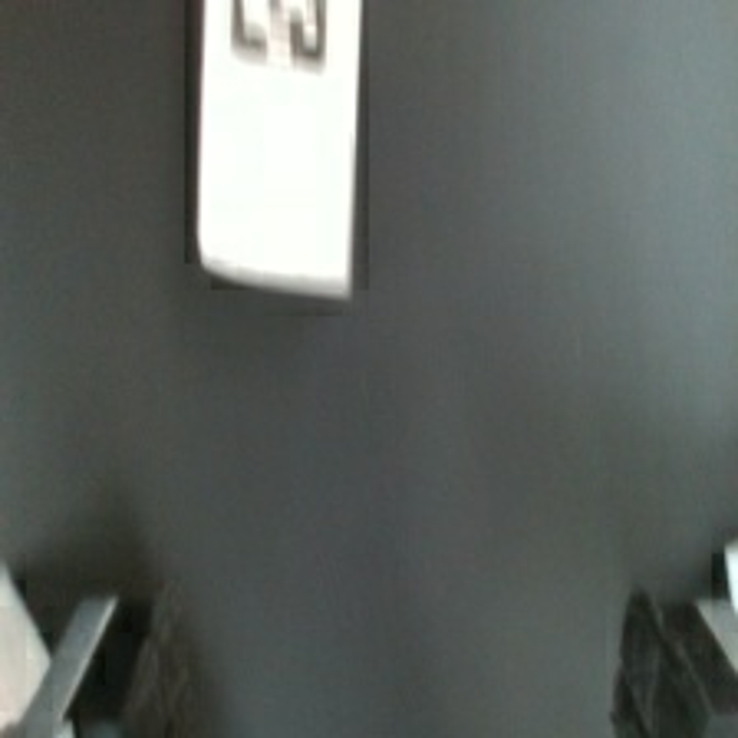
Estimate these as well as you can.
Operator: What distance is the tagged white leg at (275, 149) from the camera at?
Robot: About 0.106 m.
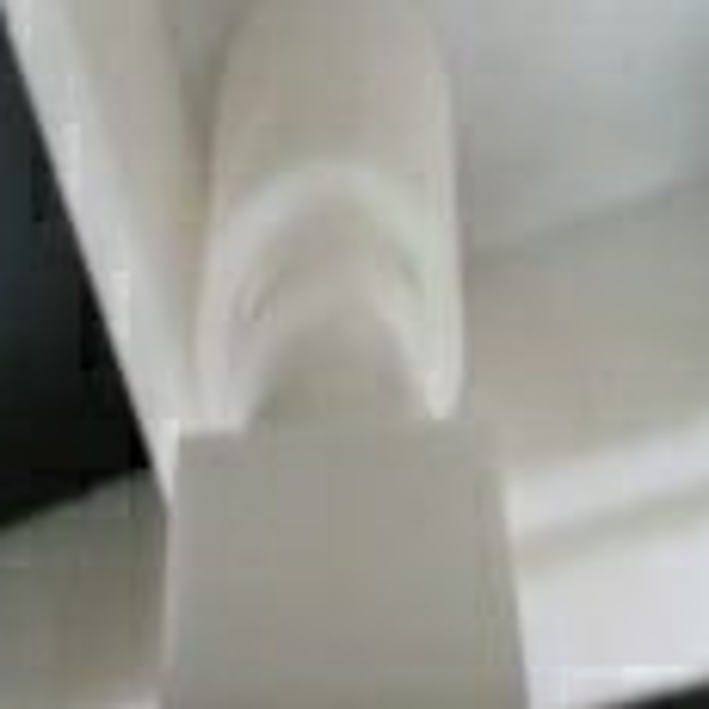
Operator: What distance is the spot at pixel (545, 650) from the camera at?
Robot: About 0.146 m.
